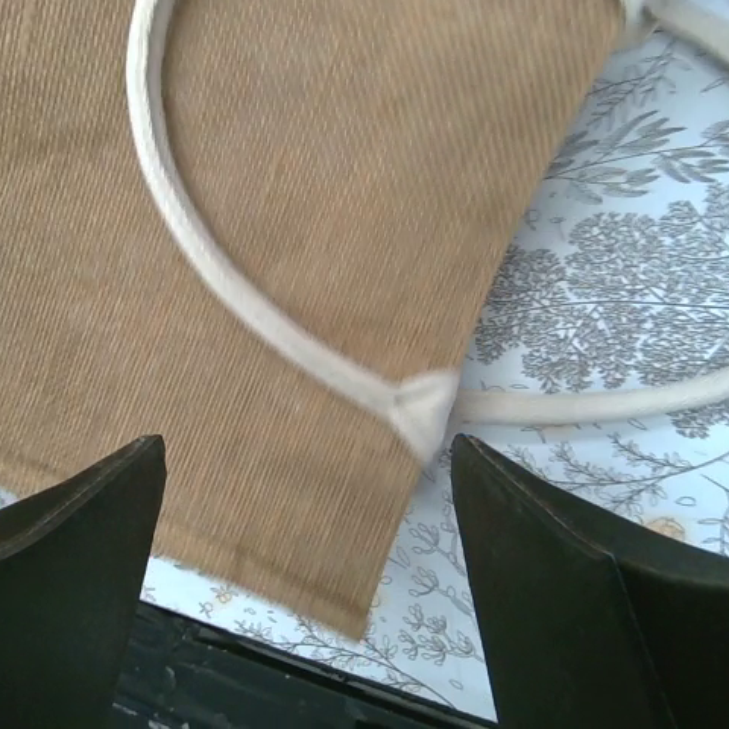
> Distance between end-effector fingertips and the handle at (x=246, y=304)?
8.1 cm
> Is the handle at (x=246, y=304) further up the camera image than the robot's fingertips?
yes
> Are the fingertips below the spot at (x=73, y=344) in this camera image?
yes
